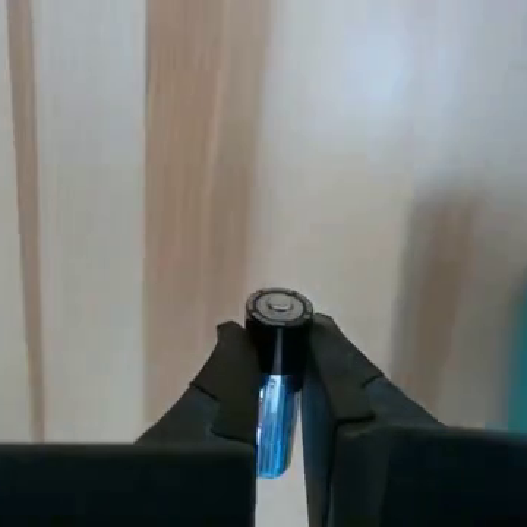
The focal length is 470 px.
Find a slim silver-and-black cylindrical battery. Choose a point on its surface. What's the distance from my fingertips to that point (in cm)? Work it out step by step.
Where the fingertips would meet: at (257, 346), depth ≈ 10.9 cm
Slim silver-and-black cylindrical battery: at (280, 309), depth ≈ 9.7 cm
Ahead = object depth - fingertip depth = 9.7 - 10.9 = -1.2 cm
Right of the fingertips ≈ 0.4 cm
Down from the fingertips ≈ -1.0 cm
Total distance = √(ahead² + right² + down²) = √((-1.2)² + 0.4² + (-1.0)²) = 1.6 cm
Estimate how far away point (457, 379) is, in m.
0.171
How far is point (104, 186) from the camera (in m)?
0.158
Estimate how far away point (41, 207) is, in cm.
16.0
